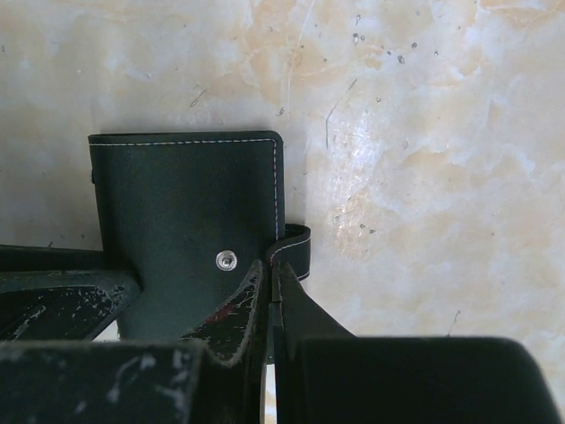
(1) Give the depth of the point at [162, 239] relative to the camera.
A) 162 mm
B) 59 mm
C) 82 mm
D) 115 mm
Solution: A)
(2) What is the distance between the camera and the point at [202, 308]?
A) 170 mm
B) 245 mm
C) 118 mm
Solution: A)
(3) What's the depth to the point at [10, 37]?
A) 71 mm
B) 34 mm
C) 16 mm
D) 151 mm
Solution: D)
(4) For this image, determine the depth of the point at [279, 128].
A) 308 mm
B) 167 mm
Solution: B)
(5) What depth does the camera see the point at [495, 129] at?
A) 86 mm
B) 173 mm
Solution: B)
